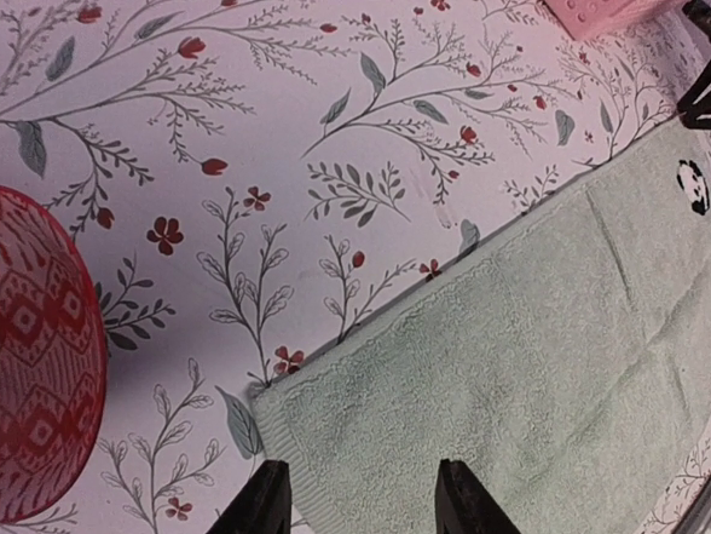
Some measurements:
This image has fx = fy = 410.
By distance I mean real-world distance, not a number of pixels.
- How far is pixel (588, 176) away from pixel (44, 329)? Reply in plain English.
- Going straight from pixel (588, 176) to pixel (44, 329) covers 33.2 cm.
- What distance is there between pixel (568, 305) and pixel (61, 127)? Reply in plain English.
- Pixel (61, 127) lies at a distance from pixel (568, 305) of about 30.2 cm.
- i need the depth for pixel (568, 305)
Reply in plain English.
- Relative to the camera, pixel (568, 305) sits at a depth of 22.9 cm.
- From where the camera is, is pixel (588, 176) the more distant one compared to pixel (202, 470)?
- yep
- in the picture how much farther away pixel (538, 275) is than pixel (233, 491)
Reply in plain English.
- The camera's distance to pixel (538, 275) is greater than its distance to pixel (233, 491) by 6.5 cm.
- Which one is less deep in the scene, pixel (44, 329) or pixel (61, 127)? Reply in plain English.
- Between pixel (44, 329) and pixel (61, 127), the lens is nearest to pixel (44, 329).
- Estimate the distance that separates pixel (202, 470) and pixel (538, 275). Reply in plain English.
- Taking depth into account, pixel (202, 470) and pixel (538, 275) are 20.6 cm apart.
